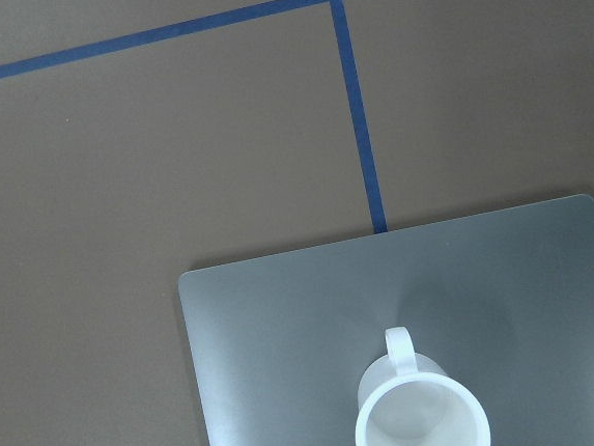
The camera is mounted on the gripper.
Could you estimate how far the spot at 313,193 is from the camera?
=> 0.357 m.
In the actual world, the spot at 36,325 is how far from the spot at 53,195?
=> 0.102 m.
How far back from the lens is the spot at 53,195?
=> 0.369 m.
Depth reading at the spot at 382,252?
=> 0.347 m.
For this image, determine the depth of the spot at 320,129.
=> 0.356 m.
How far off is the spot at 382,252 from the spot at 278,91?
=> 0.140 m.
